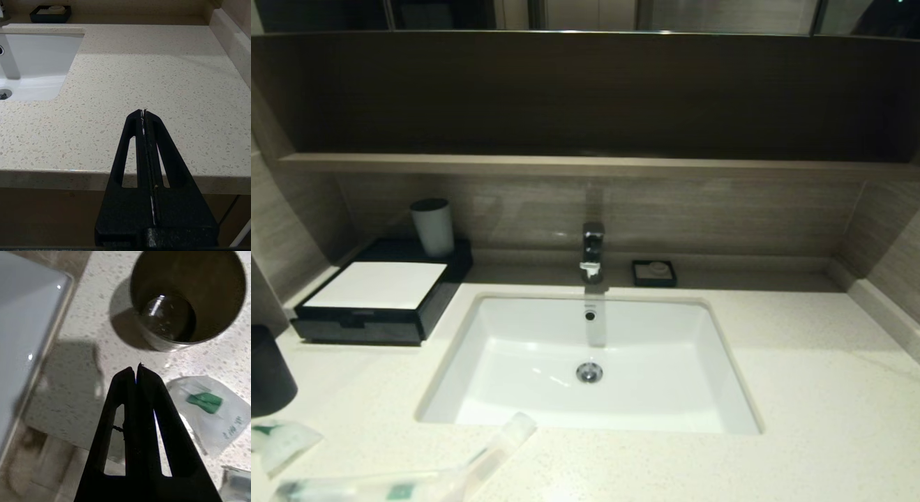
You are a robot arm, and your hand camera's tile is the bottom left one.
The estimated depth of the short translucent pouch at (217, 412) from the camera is 29 centimetres.
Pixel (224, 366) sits 32 centimetres from the camera.
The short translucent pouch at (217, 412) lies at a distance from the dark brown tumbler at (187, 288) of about 12 centimetres.
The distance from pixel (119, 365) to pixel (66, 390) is 6 centimetres.
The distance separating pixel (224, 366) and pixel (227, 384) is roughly 2 centimetres.
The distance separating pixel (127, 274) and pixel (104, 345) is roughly 8 centimetres.
